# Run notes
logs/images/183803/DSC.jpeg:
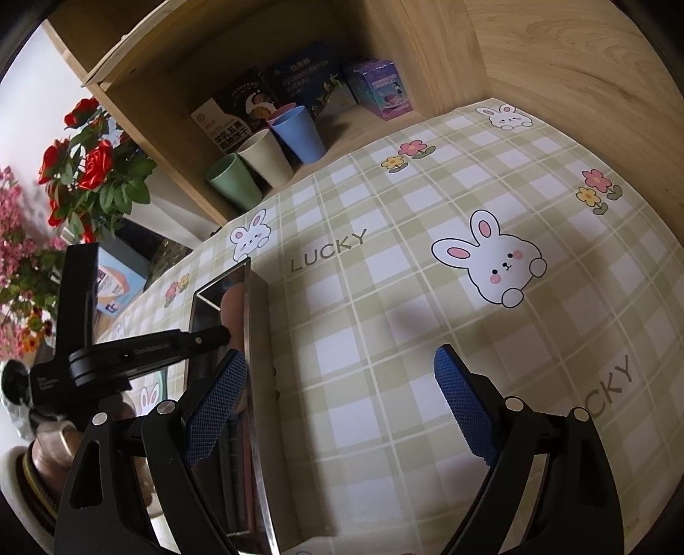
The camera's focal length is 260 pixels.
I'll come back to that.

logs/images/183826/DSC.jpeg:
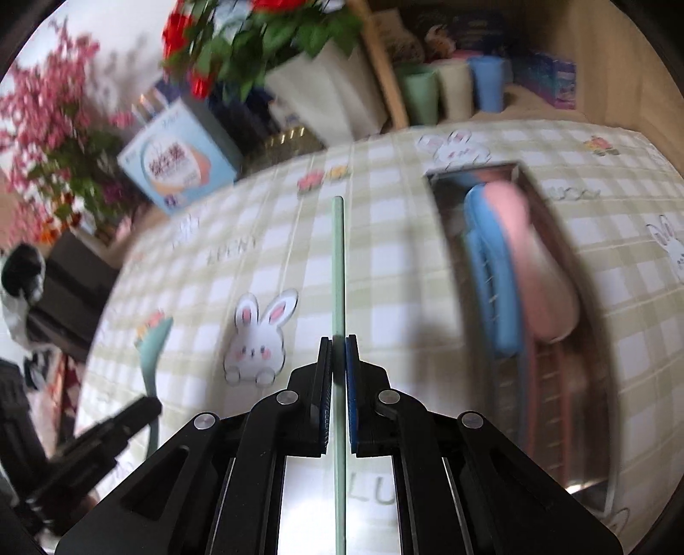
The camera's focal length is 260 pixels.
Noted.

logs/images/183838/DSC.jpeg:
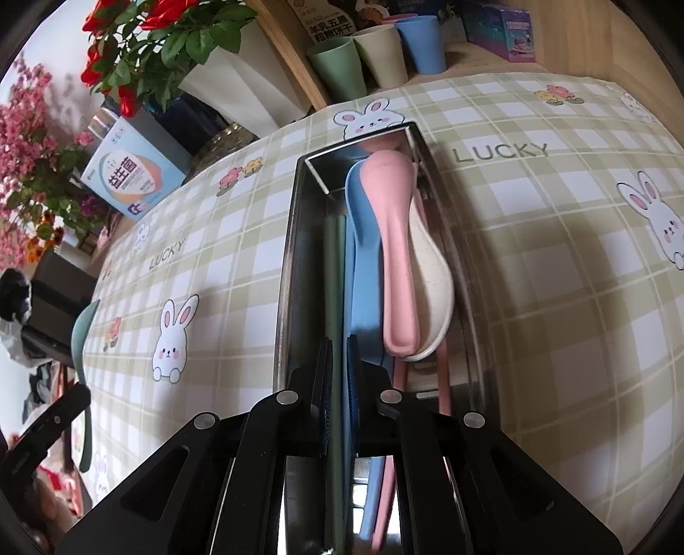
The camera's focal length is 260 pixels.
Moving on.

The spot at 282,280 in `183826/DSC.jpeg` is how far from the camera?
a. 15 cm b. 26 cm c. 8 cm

b

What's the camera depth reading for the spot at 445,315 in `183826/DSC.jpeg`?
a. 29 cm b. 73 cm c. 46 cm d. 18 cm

d

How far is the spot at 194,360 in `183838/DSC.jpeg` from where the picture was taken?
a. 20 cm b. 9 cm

a

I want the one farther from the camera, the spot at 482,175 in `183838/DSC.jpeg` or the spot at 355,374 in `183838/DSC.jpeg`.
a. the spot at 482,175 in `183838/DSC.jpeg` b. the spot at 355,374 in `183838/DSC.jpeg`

a

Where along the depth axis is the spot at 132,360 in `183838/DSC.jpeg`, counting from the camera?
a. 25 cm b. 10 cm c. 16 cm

a

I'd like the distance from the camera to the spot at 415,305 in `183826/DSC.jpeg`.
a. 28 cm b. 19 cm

b

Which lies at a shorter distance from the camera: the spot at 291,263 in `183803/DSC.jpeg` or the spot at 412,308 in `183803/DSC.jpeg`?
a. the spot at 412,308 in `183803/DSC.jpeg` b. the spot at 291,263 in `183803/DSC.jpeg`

a

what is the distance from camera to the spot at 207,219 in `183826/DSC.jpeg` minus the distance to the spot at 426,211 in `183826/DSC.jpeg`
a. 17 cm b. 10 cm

a

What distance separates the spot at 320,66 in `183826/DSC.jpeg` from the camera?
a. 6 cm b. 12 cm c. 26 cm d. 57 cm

c

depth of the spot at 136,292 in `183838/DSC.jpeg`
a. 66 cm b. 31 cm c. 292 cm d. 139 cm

b

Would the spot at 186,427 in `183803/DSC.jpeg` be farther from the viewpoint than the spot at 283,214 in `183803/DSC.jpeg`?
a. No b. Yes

a

